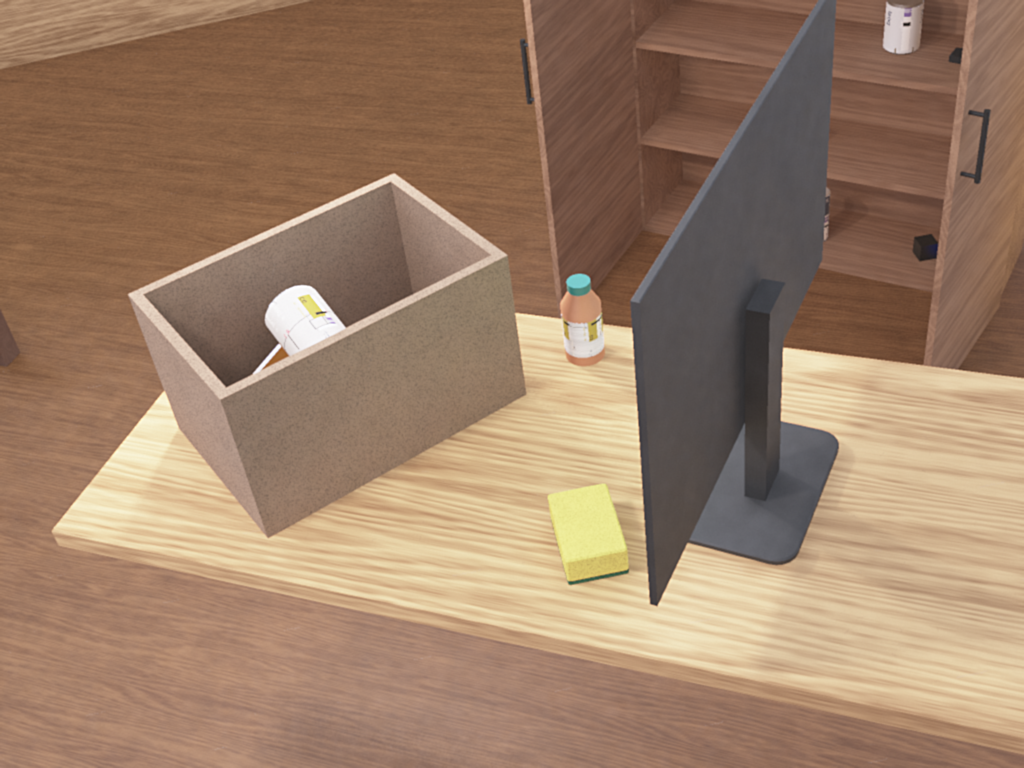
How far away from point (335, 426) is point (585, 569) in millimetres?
337

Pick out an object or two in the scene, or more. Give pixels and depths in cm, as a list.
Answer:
- monitor (737, 333): 130.3 cm
- bottle (582, 322): 165.6 cm

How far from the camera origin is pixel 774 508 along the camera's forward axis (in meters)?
1.462

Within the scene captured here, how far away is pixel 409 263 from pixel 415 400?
278 millimetres

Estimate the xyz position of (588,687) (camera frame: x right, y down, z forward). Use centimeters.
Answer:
(13.1, 51.9, 221.0)

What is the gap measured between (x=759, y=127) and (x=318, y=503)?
0.689 m

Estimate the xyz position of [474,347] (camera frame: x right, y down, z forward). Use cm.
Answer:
(-4.6, -4.4, 157.5)

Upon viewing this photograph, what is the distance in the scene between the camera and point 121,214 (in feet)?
11.715

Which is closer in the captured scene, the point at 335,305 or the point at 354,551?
the point at 354,551

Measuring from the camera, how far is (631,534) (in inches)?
57.86

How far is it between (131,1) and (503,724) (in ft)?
10.321

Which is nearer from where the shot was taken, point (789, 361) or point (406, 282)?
point (789, 361)

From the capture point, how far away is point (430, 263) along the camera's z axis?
1.705 meters

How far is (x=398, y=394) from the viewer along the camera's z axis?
5.048ft

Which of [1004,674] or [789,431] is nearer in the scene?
[1004,674]

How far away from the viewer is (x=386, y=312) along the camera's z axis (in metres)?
1.472

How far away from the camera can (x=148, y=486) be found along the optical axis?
5.317 ft

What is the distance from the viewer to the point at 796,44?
1.290 meters
